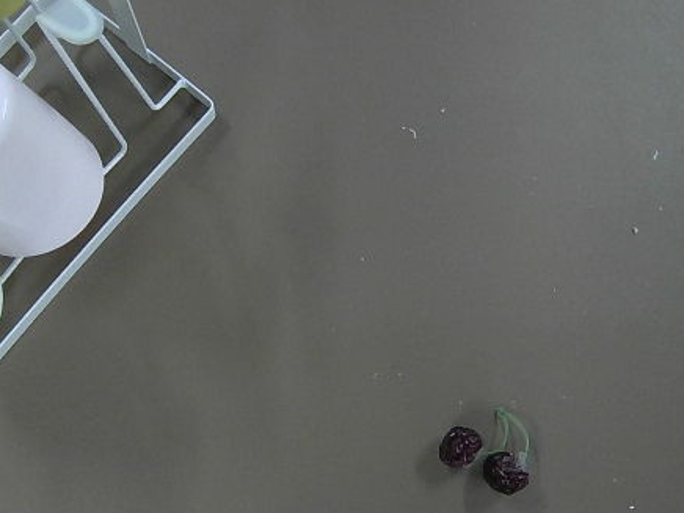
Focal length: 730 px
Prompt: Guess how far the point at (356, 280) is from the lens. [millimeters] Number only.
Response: 457

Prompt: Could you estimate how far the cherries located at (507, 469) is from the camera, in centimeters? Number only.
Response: 41.9

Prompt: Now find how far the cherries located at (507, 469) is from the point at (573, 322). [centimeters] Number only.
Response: 10.7

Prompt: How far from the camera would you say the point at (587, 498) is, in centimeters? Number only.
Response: 44.0

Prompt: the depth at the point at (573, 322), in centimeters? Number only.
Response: 46.4

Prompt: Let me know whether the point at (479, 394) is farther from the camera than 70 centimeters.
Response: nope

